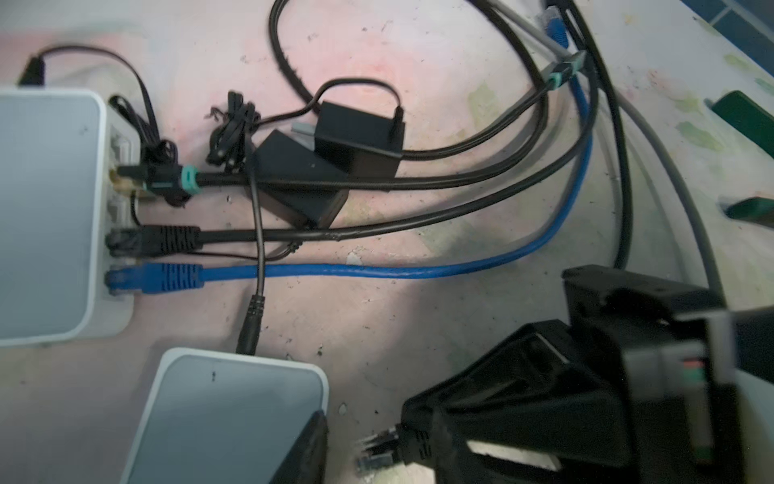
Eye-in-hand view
### Which is safer from a crop that removes the bottom part of the photo, the teal-collared plug seen at 167,180 or the black network plug seen at 377,453?
The teal-collared plug

### Suppose the frame were flipped horizontally; would the teal-collared plug seen at 167,180 then be leftward of the black network plug seen at 377,453?
No

### With a dark bar growing down from the image's top, would the teal-collared plug seen at 167,180 stay uncovered longer than the black network plug seen at 377,453?
No

